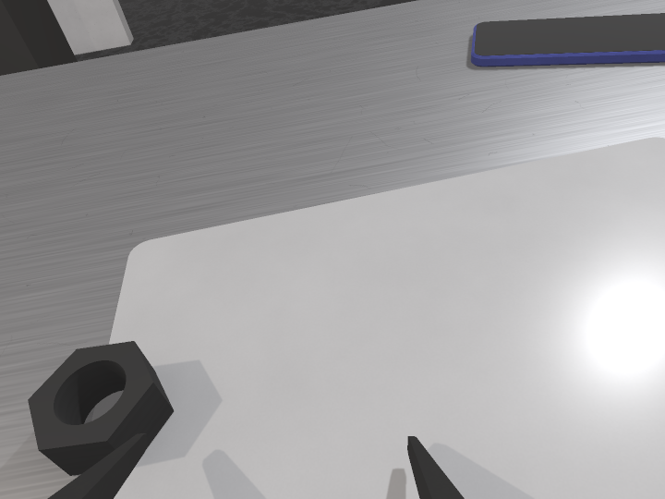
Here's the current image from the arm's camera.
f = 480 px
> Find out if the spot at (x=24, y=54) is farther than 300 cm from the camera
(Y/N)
N
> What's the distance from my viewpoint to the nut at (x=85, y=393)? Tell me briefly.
The camera is 18.0 cm from the nut at (x=85, y=393).
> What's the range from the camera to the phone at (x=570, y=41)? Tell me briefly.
Estimated at 34.4 cm.
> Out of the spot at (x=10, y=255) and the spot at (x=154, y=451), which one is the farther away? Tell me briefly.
The spot at (x=10, y=255).
